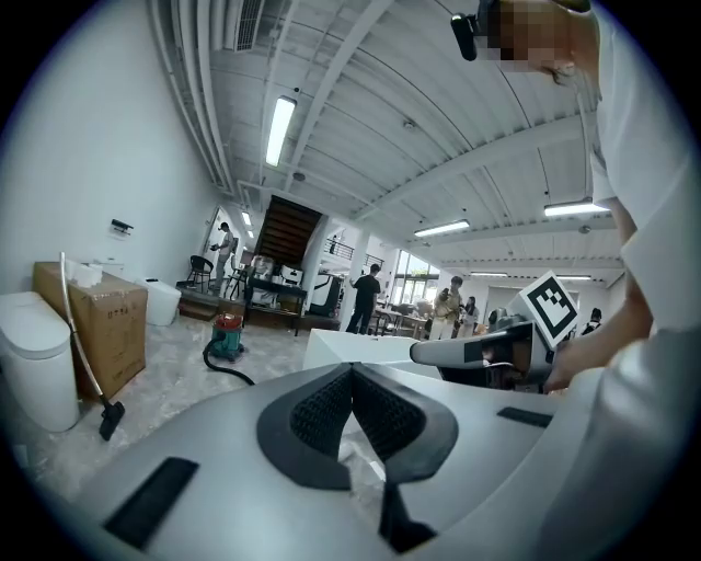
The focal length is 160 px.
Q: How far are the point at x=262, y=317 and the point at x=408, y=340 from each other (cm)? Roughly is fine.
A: around 263 cm
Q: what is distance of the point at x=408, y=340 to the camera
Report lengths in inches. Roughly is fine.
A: around 78 in
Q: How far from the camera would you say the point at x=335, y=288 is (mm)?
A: around 4132 mm
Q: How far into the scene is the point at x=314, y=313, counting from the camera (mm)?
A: around 3906 mm
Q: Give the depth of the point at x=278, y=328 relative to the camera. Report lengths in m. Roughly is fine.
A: around 3.03 m
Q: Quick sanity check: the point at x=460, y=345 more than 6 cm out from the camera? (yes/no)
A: yes
